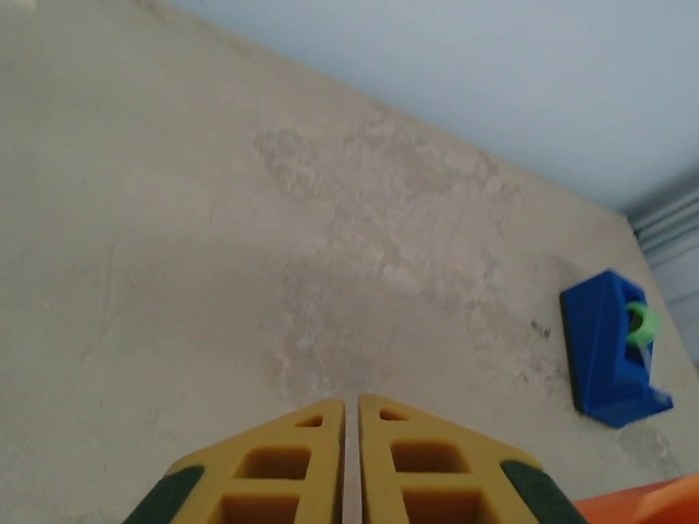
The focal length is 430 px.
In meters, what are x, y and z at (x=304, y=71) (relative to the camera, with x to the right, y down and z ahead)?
(-0.047, -0.214, 0.484)

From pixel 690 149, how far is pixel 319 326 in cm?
72.0

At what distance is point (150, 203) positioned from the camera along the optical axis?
31.1 cm

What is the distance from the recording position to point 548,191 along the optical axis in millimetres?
641

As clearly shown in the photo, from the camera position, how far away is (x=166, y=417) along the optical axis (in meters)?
0.250

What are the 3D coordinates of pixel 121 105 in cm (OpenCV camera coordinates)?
(-18.1, -12.4, 34.1)

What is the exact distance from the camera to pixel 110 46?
1.197 ft

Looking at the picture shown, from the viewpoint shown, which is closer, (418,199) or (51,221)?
(51,221)

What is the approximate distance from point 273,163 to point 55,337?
22.5 cm

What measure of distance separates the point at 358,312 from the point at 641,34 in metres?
0.505

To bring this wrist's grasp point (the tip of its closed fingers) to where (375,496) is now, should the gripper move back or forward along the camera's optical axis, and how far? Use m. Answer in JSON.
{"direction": "back", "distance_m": 0.037}

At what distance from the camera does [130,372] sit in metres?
0.252

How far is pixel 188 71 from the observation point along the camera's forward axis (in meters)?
0.396

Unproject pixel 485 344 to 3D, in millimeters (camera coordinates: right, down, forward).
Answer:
(136, 83, 413)

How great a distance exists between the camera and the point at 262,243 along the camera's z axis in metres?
0.343

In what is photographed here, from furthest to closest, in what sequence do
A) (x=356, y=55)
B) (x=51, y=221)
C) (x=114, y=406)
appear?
(x=356, y=55) → (x=51, y=221) → (x=114, y=406)

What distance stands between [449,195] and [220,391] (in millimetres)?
348

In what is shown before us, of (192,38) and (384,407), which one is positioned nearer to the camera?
(384,407)

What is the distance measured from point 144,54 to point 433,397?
39.3cm

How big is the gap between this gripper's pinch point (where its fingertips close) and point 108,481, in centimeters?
19.8

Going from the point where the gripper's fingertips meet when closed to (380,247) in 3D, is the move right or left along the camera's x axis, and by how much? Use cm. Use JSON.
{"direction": "right", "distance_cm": 3.3}

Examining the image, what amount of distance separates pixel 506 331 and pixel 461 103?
1.101 feet

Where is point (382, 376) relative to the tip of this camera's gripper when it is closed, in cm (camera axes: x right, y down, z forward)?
(2.9, 5.8, 24.4)

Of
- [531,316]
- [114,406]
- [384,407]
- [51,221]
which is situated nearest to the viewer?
[384,407]

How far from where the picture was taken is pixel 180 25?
0.420m

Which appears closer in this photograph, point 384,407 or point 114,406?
point 384,407

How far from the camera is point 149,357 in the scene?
0.261 meters
